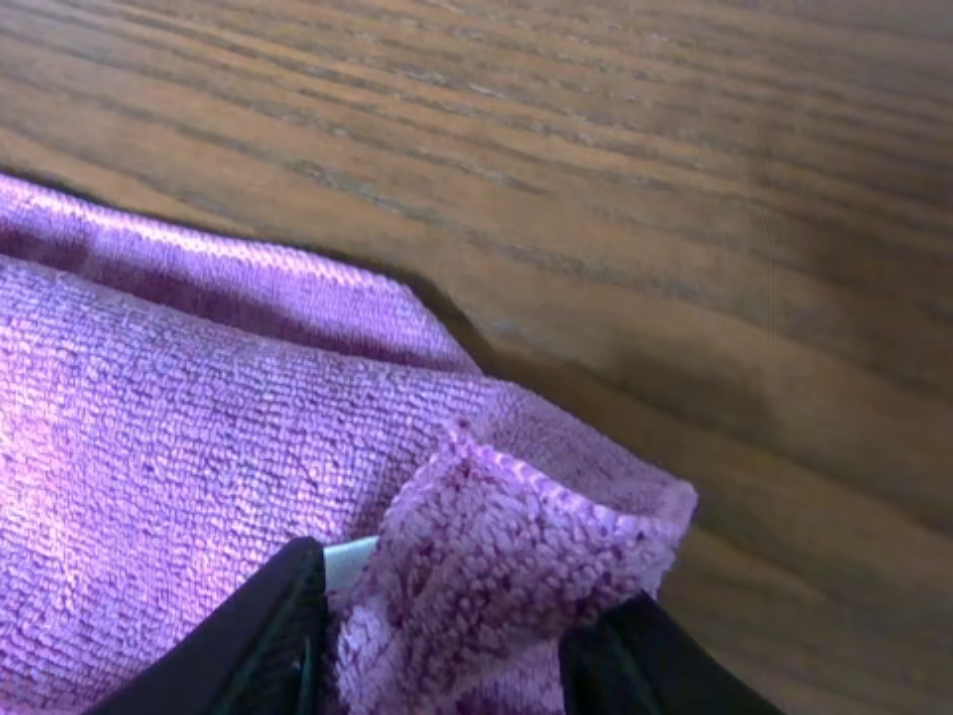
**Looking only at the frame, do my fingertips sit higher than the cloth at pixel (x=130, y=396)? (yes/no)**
no

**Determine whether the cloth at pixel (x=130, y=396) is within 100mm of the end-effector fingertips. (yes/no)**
yes

